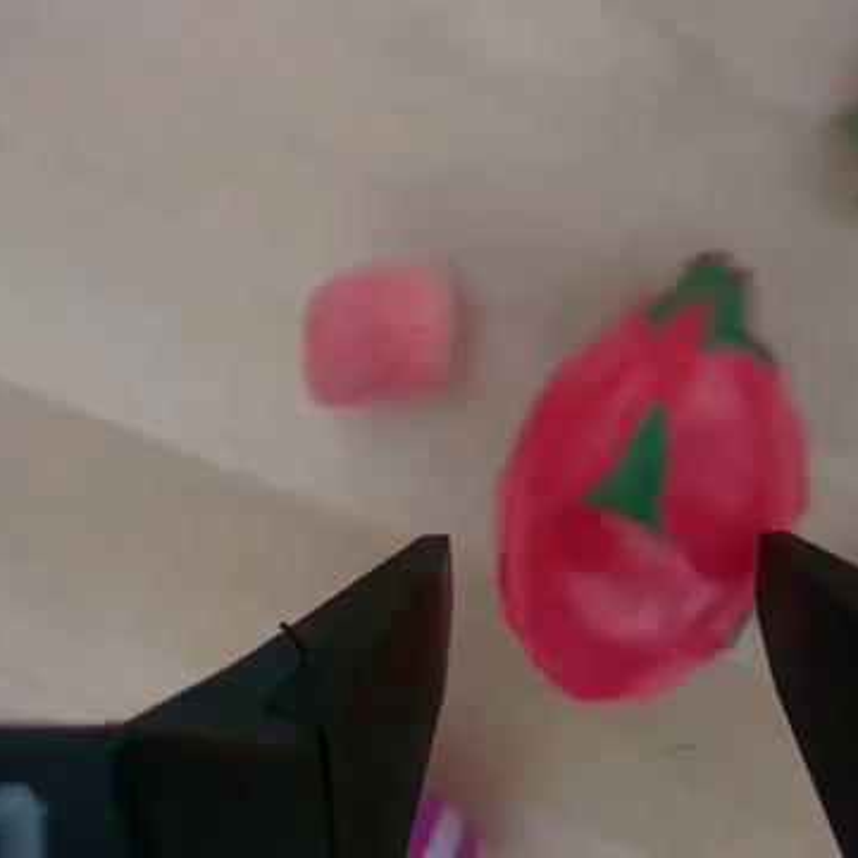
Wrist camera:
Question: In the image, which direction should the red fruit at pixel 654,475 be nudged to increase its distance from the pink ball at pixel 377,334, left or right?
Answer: Right.

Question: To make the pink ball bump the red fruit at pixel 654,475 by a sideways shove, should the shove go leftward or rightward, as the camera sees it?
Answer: Rightward.

